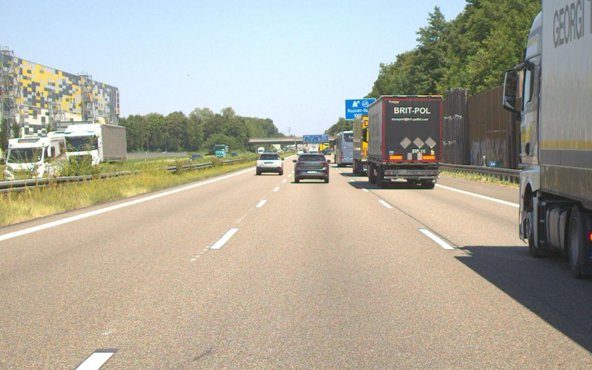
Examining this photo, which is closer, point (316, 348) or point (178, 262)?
point (316, 348)

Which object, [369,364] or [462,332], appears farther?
[462,332]

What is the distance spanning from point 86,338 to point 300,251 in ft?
32.6

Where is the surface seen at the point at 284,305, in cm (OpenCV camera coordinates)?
(-11, 117, 1410)

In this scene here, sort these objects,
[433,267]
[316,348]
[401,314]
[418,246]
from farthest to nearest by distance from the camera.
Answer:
[418,246], [433,267], [401,314], [316,348]

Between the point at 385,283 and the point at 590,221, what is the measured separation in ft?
8.73

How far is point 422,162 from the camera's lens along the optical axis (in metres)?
62.3

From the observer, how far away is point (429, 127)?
2356 inches

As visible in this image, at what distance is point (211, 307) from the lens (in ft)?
45.8

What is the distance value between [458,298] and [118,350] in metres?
5.04

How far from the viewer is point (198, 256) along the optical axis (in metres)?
20.1

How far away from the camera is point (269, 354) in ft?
35.5

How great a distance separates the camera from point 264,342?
11.4 meters

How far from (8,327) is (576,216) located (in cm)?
831

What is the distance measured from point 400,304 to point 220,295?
200cm

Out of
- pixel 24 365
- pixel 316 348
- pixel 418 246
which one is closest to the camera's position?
pixel 24 365

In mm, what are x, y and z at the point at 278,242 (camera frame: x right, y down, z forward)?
(-287, 941, 23561)

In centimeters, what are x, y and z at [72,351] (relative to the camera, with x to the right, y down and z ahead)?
(-168, 124, 1086)

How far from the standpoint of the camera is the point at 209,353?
10.8 m

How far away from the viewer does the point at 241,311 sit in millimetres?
13578

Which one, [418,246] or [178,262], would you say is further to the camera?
[418,246]

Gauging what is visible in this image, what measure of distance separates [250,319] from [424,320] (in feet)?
5.15

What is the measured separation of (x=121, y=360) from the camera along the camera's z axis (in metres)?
10.4
